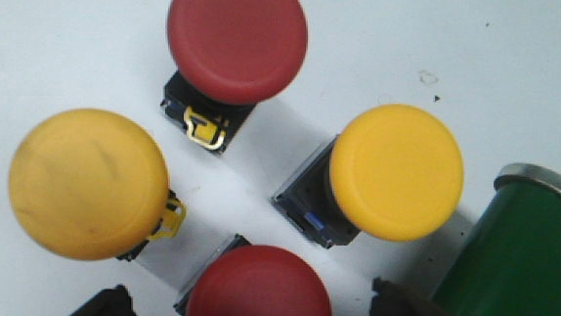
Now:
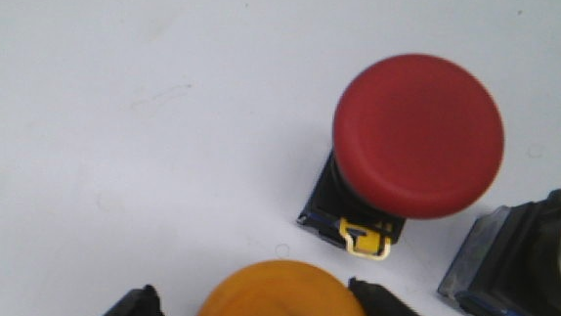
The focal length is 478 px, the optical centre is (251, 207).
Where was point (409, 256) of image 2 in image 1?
[253, 161]
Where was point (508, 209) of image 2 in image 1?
[336, 135]
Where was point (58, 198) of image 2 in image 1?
out of view
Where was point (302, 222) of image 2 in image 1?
[166, 112]
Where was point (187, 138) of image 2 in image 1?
[76, 10]
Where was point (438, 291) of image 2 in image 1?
[272, 197]
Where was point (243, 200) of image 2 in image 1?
[119, 81]
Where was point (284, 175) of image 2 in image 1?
[162, 68]
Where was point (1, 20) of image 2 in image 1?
out of view
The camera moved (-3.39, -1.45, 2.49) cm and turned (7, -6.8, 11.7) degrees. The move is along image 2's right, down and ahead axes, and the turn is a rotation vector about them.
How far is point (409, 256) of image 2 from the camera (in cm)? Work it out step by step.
Same point in image 1: (253, 161)
Lens distortion: small
With the camera's turn undone = (253, 161) rotated by (-7, 6.8, -11.7) degrees = (306, 214)
Shift in x = 306 − 409 = -103 px
Pixels from centre = 306 − 251 = 55 px
Depth = (focal length × move right − pixels from centre × move ahead) / shift = (478 × (-3.39) − 55 × 2.49) / (-103) = (-1620.42 − 136.95) / (-103) = -1757.37 / (-103) = 17.1 cm
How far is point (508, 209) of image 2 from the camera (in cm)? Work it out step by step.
Same point in image 1: (336, 135)
Lens distortion: small
With the camera's turn undone = (336, 135) rotated by (-7, 6.8, -11.7) degrees = (383, 171)
Shift in x = 383 − 508 = -125 px
Pixels from centre = 383 − 251 = 132 px
Depth = (focal length × move right − pixels from centre × move ahead) / shift = (478 × (-3.39) − 132 × 2.49) / (-125) = (-1620.42 − 328.68) / (-125) = -1949.1 / (-125) = 15.6 cm
